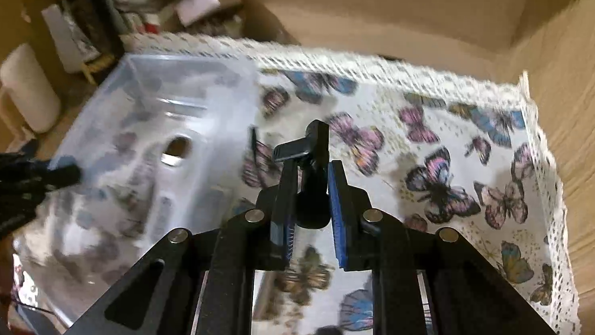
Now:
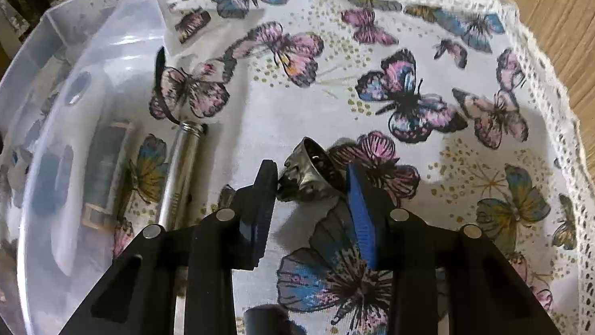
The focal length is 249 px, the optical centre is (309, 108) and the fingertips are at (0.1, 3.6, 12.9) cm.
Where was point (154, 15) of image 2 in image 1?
[240, 87]
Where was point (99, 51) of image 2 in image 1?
[184, 107]
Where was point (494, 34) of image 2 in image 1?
[516, 129]
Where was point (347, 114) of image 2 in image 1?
[398, 201]
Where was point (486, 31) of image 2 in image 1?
[510, 126]
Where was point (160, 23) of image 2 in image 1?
[246, 97]
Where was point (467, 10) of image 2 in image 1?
[497, 107]
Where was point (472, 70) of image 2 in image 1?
[492, 165]
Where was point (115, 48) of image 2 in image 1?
[201, 109]
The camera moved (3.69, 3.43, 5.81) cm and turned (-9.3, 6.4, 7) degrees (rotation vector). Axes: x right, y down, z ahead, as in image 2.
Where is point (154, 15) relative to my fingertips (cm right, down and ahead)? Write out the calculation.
Same point in image 1: (240, 87)
Lens distortion: too large to triangulate
Depth by eye: about 15.7 cm
Right of the camera: about -12.2 cm
Down from the camera: about -7.3 cm
Offset = (right, down, depth) - fingertips = (-12.2, -7.3, 15.7) - (0.1, 3.6, 12.9) = (-12.3, -10.9, 2.8) cm
Between the fingers? no
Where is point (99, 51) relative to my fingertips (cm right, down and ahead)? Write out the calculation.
Same point in image 1: (184, 107)
Lens distortion: too large to triangulate
Depth by eye: about 18.4 cm
Right of the camera: about -21.9 cm
Down from the camera: about -6.0 cm
Offset = (right, down, depth) - fingertips = (-21.9, -6.0, 18.4) - (0.1, 3.6, 12.9) = (-22.0, -9.6, 5.5) cm
Between the fingers? no
